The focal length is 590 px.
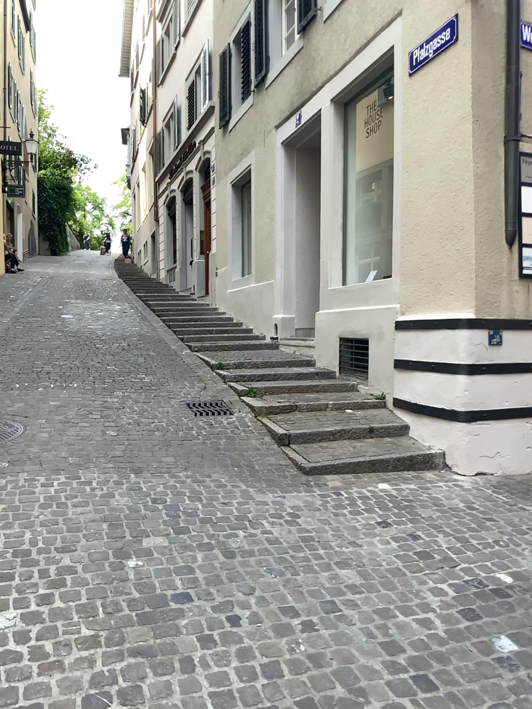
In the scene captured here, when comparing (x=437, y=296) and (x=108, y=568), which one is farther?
(x=437, y=296)

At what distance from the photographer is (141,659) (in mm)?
2102

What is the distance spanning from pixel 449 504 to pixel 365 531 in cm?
79

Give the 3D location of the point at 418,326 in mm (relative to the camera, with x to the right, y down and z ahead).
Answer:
(1253, -163, 4801)

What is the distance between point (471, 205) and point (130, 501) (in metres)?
3.36

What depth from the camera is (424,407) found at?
4738 millimetres

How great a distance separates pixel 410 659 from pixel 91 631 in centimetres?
121

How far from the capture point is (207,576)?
2674 millimetres

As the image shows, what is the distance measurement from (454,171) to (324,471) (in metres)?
2.62

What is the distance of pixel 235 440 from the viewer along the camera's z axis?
187 inches

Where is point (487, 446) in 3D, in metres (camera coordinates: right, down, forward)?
(1.71, 0.76, 4.53)

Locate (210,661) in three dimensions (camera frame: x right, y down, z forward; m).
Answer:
(-0.20, 1.14, 2.12)

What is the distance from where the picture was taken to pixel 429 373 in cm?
471

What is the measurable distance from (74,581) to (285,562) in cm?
99

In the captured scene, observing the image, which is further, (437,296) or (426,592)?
(437,296)

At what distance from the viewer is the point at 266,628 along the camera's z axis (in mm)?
2340

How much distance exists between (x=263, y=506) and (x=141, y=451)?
111 cm

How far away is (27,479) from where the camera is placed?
350 centimetres

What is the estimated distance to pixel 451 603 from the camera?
2.62m

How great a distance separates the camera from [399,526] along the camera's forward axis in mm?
3428
